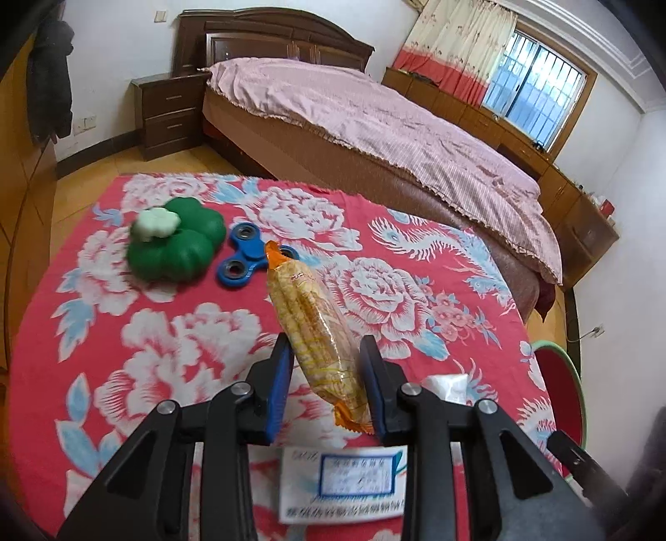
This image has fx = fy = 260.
I'm wondering whether the snack packet is less wide than 0.4 inches. Answer yes or no.
Answer:
no
closest to cam between the green pumpkin-shaped toy and the snack packet?
Answer:
snack packet
